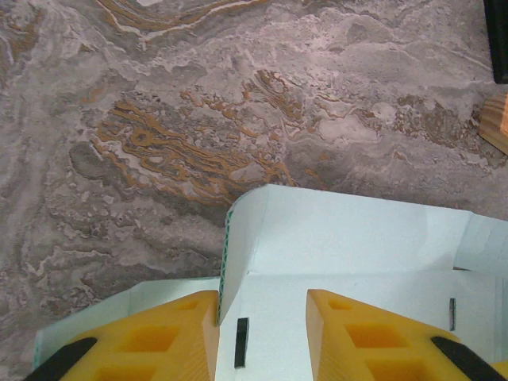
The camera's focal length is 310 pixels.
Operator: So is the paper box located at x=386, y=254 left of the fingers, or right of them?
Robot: right
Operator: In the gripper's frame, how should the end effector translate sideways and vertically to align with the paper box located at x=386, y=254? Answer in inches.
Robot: 2.8 in right, 1.4 in down
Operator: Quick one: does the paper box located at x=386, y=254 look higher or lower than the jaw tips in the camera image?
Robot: higher
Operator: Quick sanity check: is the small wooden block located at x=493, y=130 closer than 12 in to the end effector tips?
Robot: yes
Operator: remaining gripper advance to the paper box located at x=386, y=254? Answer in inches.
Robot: 2.9 in
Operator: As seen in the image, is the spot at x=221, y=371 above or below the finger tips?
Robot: below
